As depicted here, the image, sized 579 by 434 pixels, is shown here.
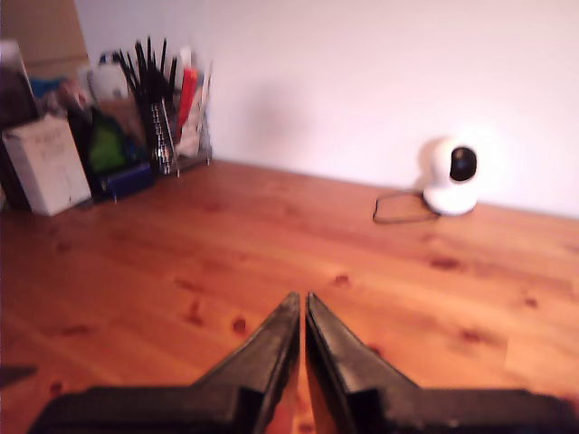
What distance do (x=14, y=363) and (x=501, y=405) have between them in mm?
519

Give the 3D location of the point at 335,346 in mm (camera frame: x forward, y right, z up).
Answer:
(94, 9, -30)

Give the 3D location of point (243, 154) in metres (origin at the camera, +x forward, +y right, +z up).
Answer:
(0.997, -0.124, 0.153)

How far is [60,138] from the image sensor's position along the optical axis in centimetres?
75.5

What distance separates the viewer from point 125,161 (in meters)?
0.87

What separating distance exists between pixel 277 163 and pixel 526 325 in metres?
0.63

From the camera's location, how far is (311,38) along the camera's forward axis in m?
0.78

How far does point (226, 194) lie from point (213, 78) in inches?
11.92

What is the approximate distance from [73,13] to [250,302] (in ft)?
3.39

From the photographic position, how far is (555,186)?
68.1cm

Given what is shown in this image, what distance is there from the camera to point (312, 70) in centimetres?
81.0

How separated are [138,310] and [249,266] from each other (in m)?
0.16

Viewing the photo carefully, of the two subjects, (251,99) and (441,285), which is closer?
(441,285)

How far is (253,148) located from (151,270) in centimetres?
46.8

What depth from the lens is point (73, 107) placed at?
880mm

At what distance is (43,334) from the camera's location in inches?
18.78

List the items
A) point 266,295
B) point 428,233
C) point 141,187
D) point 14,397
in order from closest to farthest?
1. point 14,397
2. point 266,295
3. point 428,233
4. point 141,187

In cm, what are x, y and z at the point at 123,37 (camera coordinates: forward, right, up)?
(104.1, -43.1, 45.3)

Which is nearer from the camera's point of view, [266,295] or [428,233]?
[266,295]

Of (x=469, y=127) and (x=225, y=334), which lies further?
(x=469, y=127)

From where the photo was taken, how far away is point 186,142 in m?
0.98

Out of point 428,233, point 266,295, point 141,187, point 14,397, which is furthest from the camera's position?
point 141,187

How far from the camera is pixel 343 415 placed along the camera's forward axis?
3.00 inches
